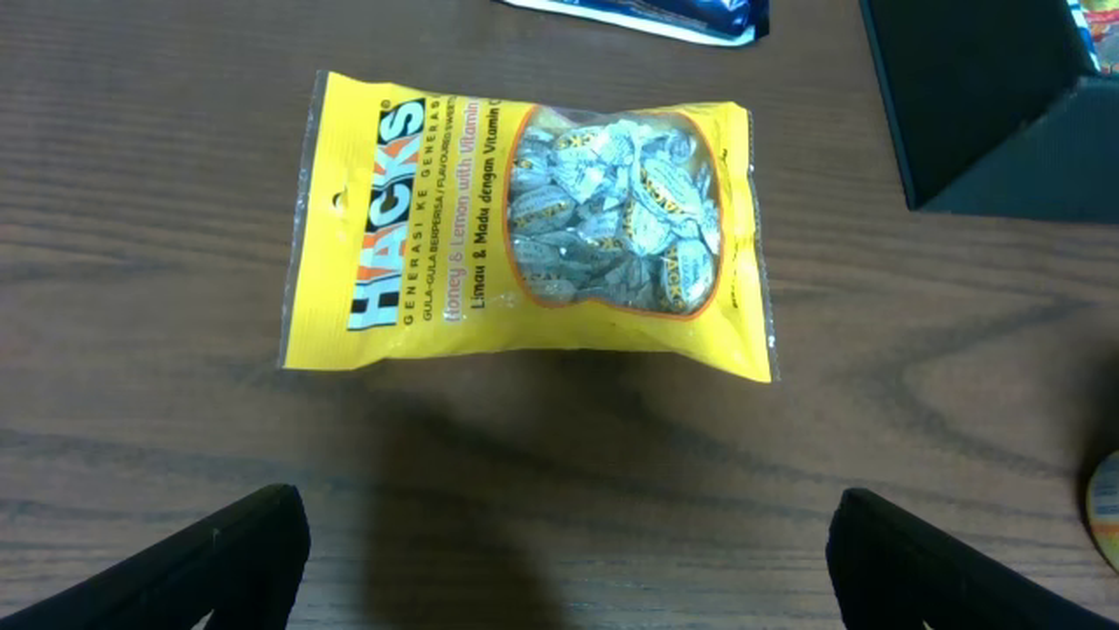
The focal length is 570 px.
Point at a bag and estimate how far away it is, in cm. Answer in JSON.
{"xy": [514, 226], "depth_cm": 18.6}
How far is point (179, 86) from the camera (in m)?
0.234
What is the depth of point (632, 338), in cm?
18.9
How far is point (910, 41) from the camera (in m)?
0.253
